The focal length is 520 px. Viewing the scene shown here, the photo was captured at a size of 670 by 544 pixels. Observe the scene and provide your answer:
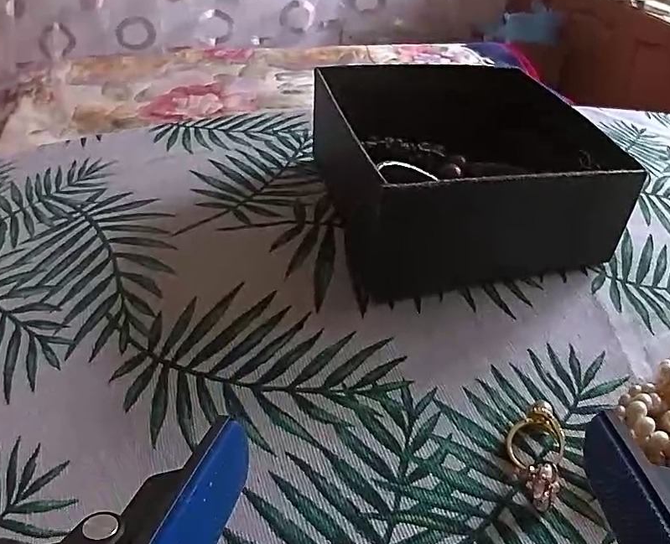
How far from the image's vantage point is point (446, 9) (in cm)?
196.0

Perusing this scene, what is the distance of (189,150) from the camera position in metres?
0.309

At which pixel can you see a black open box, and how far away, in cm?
(486,209), 18.9 cm

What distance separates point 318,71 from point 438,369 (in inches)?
6.54

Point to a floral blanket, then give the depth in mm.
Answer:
(184, 92), 1109 mm

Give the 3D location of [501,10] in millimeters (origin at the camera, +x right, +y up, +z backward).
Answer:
(700, 1180, -2006)

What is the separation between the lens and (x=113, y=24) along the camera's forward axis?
1.719 meters

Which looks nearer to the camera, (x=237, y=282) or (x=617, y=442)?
(x=617, y=442)

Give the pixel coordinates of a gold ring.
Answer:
(534,432)

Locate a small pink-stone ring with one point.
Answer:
(542, 486)

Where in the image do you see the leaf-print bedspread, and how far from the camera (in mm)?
(293,385), 180 mm

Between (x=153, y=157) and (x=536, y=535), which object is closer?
(x=536, y=535)

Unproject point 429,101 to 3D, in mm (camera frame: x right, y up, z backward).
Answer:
(53, 99, -284)

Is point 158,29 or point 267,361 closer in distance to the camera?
point 267,361

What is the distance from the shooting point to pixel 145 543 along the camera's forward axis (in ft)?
0.237

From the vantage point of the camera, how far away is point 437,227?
0.620 ft

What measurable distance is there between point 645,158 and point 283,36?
6.191 feet

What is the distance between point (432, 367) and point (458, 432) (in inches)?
1.15

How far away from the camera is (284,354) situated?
0.627ft

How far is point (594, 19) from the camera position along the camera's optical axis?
1525 millimetres

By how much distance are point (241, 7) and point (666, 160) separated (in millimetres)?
1879

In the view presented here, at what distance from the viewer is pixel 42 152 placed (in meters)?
0.313
